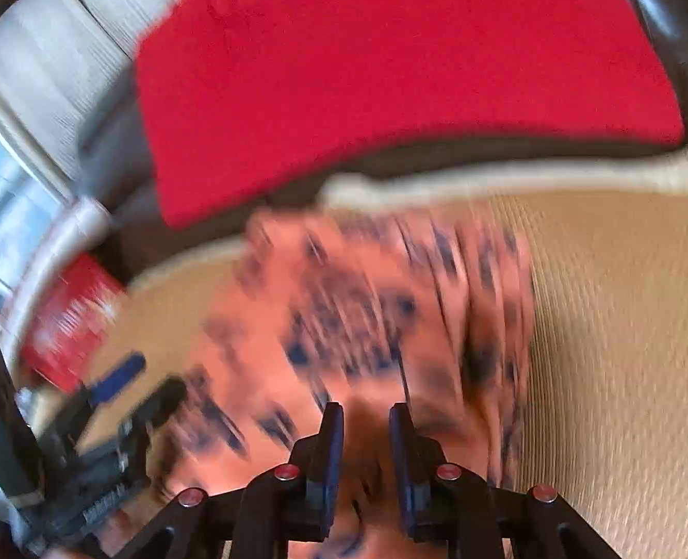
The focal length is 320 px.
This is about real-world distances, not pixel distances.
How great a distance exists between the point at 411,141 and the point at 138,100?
1.804ft

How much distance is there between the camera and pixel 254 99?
39.3 cm

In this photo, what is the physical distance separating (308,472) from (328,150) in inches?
14.84

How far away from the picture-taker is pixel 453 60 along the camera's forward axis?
0.908 feet

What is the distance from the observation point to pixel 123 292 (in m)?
0.672

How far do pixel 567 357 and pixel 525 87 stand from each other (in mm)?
275

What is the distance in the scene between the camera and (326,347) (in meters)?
0.166

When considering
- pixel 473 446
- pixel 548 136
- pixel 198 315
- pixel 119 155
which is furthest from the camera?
pixel 119 155

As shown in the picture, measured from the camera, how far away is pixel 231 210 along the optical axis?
499mm

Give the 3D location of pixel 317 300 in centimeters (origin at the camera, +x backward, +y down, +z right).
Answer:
(-19.0, 1.3, -1.5)

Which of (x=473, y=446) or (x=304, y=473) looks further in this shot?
(x=473, y=446)

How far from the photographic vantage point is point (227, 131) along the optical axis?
430mm

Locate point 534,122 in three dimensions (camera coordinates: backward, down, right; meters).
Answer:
(-0.267, -0.176, 0.196)

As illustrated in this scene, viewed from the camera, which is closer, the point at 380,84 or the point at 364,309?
the point at 364,309

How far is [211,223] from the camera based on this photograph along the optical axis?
0.525 metres

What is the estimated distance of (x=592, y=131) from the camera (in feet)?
0.800

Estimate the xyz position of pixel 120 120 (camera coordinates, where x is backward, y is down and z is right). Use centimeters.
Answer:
(-52.2, -37.8, -49.8)

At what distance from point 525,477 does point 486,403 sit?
0.237 feet

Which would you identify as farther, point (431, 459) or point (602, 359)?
point (602, 359)

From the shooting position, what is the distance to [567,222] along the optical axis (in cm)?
23.6

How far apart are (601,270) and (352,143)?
30.1cm

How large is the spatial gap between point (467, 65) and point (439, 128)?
0.086 m

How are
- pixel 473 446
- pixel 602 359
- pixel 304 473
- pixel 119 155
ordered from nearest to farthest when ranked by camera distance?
pixel 304 473, pixel 473 446, pixel 602 359, pixel 119 155
